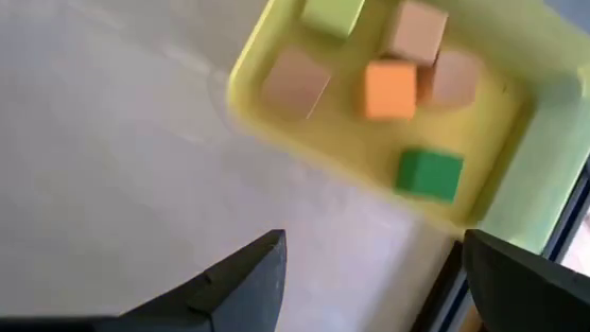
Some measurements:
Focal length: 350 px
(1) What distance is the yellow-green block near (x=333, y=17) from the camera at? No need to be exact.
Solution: Approx. 0.19 m
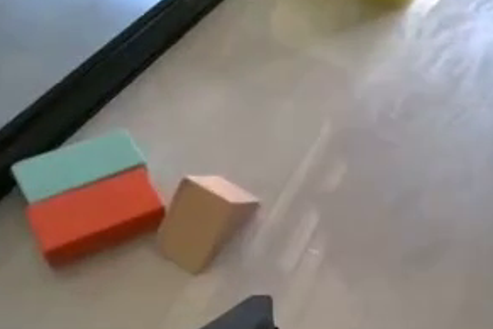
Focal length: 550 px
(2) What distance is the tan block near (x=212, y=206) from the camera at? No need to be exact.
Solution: Approx. 0.27 m
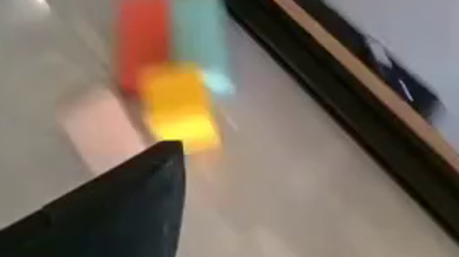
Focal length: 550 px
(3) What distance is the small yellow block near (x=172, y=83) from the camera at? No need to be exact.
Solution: Approx. 0.28 m
